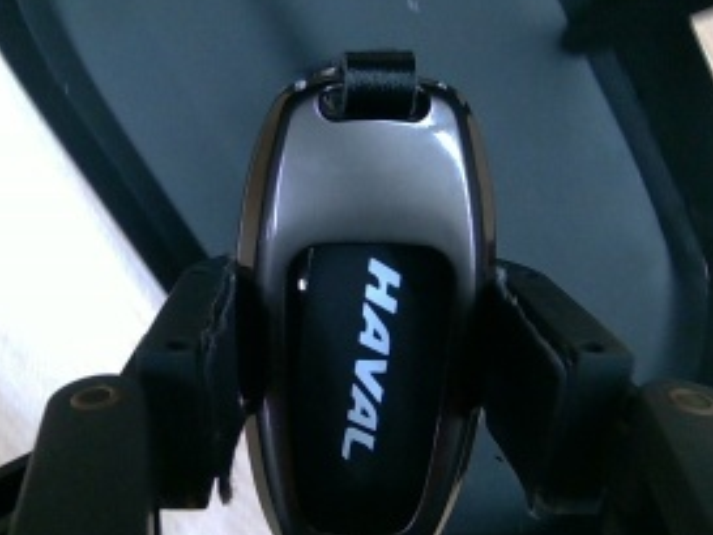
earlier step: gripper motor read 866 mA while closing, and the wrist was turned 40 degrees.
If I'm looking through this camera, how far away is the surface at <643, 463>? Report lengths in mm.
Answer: 66 millimetres.
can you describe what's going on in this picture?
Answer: a gripper with two dark fingers has a shiny haval key fob between them, with a short black strap looped through its top. behind it is a dark, smooth surface with raised edges, and a pale, bright area shows on the left.
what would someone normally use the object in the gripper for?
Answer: it's a car key fob, normally used to lock, unlock and start a car.
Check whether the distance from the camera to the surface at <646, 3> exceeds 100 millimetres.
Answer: Yes.
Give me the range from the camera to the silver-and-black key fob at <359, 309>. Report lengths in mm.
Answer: 85 millimetres.
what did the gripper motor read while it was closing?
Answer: it read 866 mA while closing.
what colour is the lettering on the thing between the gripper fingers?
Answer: the lettering is white.
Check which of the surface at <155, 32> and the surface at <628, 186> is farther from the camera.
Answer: The surface at <628, 186>.
